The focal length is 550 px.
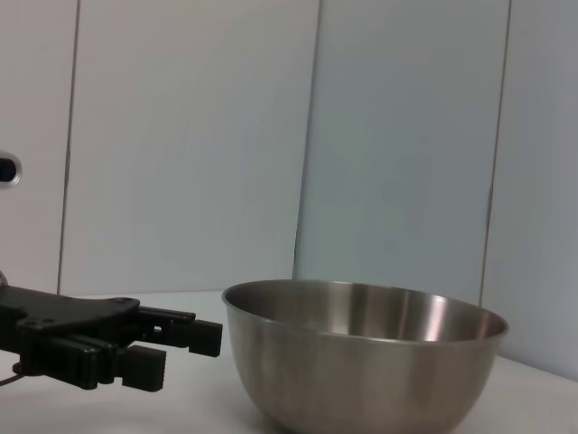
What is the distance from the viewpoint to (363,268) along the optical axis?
0.889 metres

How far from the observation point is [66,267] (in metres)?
0.795

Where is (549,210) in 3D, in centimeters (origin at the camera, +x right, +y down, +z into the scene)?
(29.7, -0.9, 64.4)

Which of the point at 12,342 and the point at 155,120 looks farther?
the point at 155,120

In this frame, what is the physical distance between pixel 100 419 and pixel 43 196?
17.90 inches

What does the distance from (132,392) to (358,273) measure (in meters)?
0.500

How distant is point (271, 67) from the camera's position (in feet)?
3.084

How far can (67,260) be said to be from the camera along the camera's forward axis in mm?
795

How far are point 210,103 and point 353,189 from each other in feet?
0.893

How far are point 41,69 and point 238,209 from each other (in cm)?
36.0

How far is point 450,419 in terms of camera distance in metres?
0.366

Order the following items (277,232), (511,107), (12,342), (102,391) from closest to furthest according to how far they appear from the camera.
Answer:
(12,342) < (102,391) < (511,107) < (277,232)

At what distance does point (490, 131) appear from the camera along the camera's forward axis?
70.9 centimetres

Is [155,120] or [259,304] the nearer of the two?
[259,304]

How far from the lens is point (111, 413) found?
420 mm

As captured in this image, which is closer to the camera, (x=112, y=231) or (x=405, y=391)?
(x=405, y=391)

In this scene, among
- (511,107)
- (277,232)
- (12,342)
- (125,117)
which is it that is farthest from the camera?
(277,232)

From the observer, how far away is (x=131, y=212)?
0.836 meters

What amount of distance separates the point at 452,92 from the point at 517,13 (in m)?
0.125

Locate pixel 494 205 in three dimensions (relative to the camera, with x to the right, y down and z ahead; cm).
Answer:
(25.4, -1.6, 70.3)

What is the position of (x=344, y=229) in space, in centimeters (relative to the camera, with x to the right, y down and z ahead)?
(8.4, 1.9, 92.5)

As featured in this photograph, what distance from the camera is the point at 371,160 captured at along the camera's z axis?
877mm

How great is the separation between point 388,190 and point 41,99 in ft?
1.688
